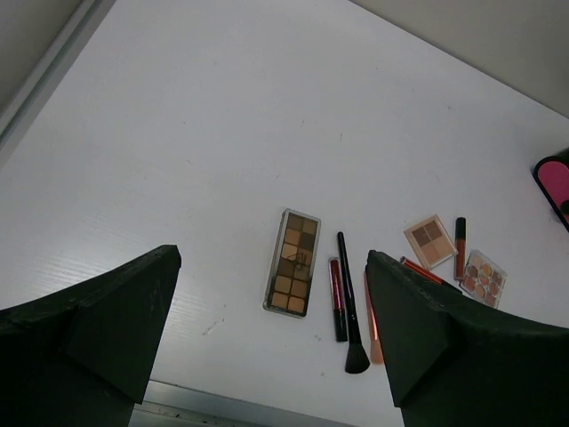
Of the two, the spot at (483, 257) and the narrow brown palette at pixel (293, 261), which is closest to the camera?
the narrow brown palette at pixel (293, 261)
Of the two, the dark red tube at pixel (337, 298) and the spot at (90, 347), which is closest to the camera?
the spot at (90, 347)
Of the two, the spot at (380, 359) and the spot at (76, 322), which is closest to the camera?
the spot at (76, 322)
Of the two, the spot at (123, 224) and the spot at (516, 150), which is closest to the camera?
the spot at (123, 224)
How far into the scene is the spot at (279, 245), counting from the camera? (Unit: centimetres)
43.2 centimeters
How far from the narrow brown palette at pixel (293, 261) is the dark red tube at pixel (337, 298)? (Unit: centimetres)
7.1 centimeters
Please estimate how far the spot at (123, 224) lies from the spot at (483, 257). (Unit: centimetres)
52.2 centimeters
